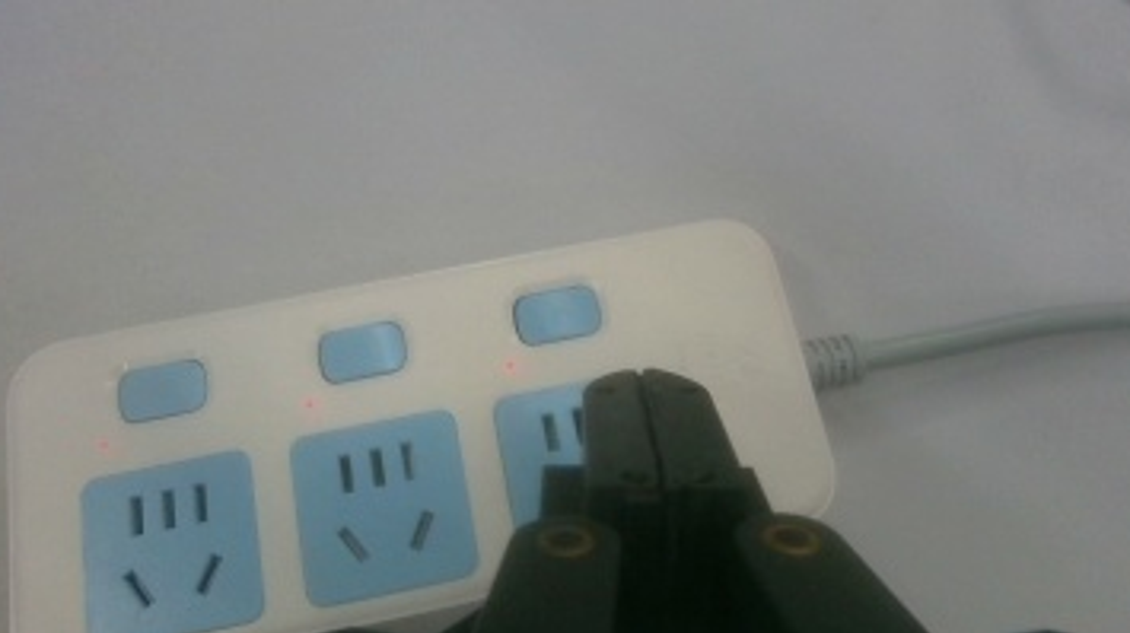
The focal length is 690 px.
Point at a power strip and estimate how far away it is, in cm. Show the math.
Location: (278, 456)
Edges: (12, 524), (805, 366)
Size in pixels = sqrt((805 - 12)^2 + (524 - 366)^2) = 809 px
True size: about 16.5 cm
Distance from the camera = focal length * true size / size in pixels = 690 * 16.5 / 809 = 14.1 cm
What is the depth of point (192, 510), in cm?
13.8
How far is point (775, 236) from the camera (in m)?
0.188
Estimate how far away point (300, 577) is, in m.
0.135
